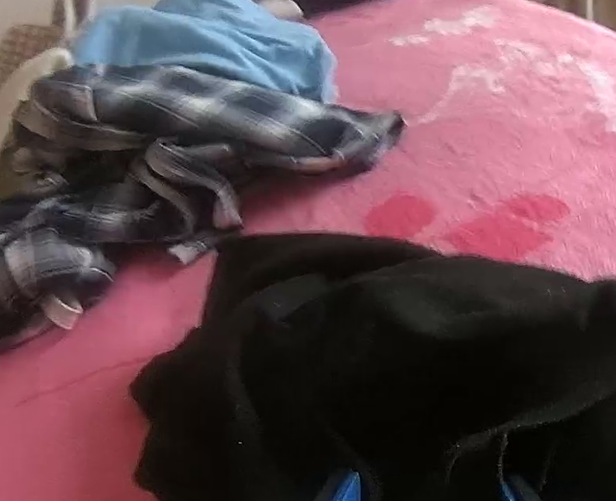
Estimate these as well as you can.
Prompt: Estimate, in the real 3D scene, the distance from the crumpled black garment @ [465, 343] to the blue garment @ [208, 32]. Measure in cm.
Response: about 40 cm

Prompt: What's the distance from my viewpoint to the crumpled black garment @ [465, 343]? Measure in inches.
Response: about 6 in

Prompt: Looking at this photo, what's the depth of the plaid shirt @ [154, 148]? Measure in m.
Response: about 0.36 m

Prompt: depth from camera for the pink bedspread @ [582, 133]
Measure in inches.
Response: about 15 in

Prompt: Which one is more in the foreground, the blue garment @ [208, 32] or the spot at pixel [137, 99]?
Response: the spot at pixel [137, 99]

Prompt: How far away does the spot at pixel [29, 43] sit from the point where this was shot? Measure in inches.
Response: about 20 in

